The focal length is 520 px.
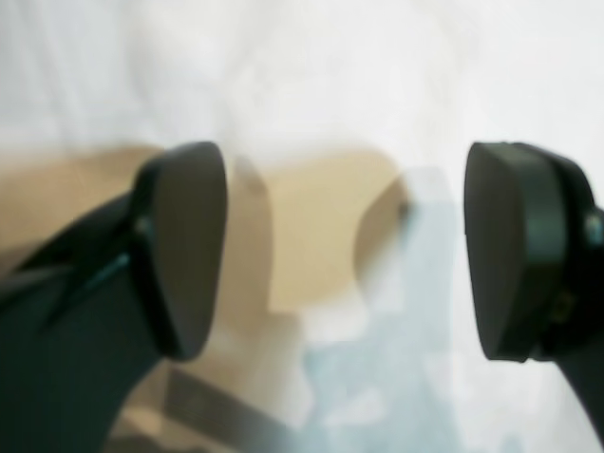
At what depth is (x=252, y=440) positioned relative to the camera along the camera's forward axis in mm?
144

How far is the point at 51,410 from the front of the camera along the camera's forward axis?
0.07 meters

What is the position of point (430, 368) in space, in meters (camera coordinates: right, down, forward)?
(0.036, 0.039, 0.141)

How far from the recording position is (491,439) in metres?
0.14

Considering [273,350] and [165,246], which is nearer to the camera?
[165,246]

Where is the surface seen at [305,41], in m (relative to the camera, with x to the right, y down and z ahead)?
(0.001, -0.047, 0.129)

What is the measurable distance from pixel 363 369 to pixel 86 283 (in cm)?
8.6

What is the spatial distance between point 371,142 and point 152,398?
0.09m

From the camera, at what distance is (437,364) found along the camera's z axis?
0.14m

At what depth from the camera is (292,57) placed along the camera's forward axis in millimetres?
130

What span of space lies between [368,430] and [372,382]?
0.01 meters

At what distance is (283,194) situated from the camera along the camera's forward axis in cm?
13.5

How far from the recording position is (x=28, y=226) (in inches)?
5.39

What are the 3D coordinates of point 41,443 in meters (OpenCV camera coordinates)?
(-0.033, 0.028, 0.071)

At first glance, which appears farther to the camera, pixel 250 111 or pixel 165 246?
pixel 250 111

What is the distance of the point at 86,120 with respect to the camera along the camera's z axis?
133 millimetres

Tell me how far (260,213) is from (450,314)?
2.29 inches

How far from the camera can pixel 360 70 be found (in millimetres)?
130

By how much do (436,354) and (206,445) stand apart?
67mm

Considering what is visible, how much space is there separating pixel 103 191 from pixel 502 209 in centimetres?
9.8
